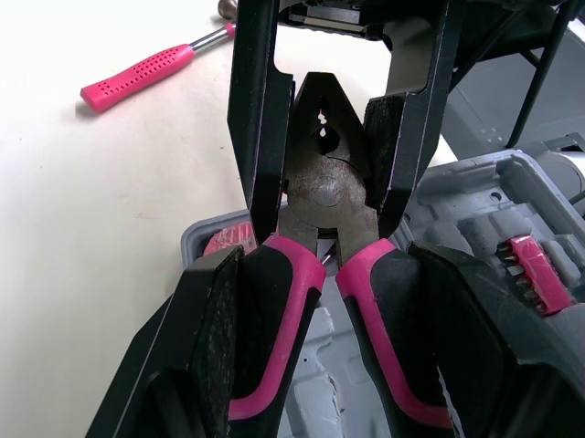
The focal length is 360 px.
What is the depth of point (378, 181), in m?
0.10
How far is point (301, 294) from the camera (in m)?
0.08
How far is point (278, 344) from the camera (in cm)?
7.3
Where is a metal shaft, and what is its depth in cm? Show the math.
Position in the image: (209, 38)
Edge pixels: (192, 49), (227, 32)
Span in the image = √((227 − 192)² + (49 − 32)²) = 39 px
Real span ≈ 3.7 cm
Depth = focal length × real span / span in the image = 360 × 3.7 / 39 = 34.2 cm
